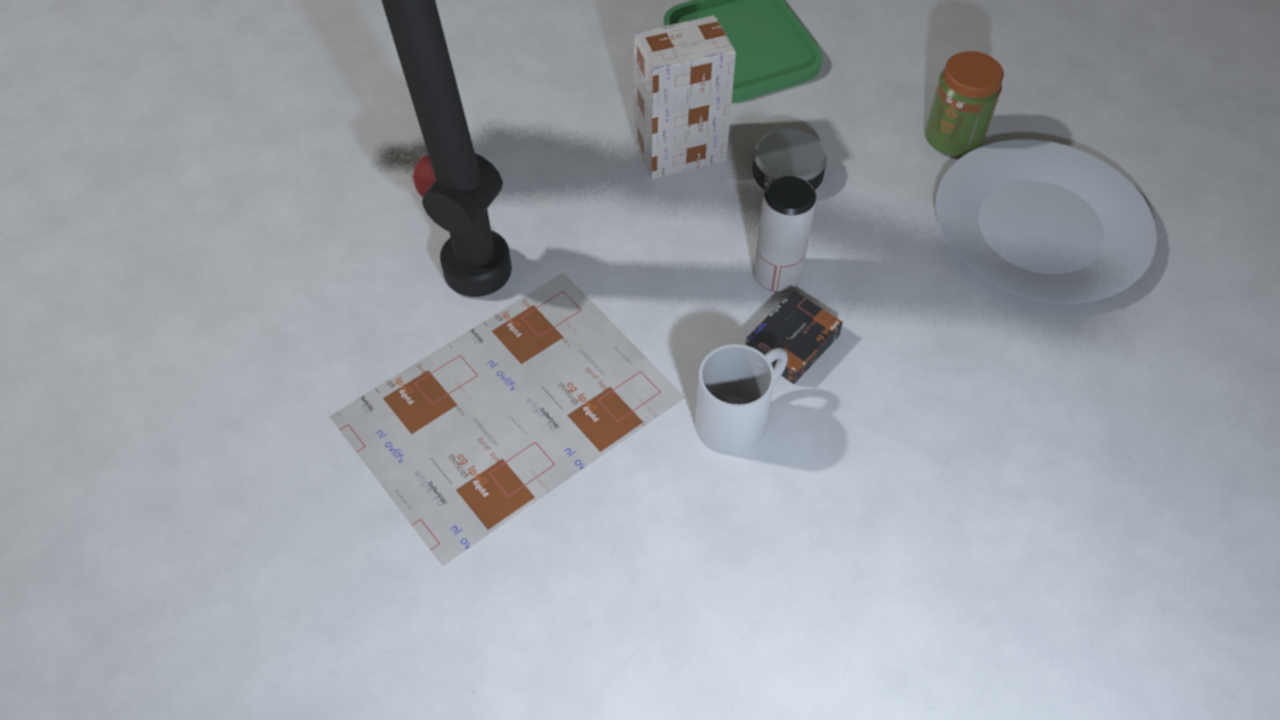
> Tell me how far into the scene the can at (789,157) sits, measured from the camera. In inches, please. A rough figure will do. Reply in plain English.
Along the camera's viewing axis, the can at (789,157) is 51 in out.
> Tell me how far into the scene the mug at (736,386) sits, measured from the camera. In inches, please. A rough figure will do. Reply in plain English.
Along the camera's viewing axis, the mug at (736,386) is 44 in out.
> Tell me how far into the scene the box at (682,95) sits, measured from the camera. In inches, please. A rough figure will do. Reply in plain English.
Along the camera's viewing axis, the box at (682,95) is 48 in out.
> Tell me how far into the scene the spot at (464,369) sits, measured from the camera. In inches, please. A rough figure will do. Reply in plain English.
Along the camera's viewing axis, the spot at (464,369) is 46 in out.
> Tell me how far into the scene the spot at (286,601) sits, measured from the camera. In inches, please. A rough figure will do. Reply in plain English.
Along the camera's viewing axis, the spot at (286,601) is 40 in out.
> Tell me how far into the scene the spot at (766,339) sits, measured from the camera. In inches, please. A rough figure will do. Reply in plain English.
Along the camera's viewing axis, the spot at (766,339) is 45 in out.
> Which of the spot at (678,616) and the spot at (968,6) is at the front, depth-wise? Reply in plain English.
Depth-wise, of the spot at (678,616) and the spot at (968,6), the nearer is the spot at (678,616).
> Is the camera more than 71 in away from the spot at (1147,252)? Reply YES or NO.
NO.
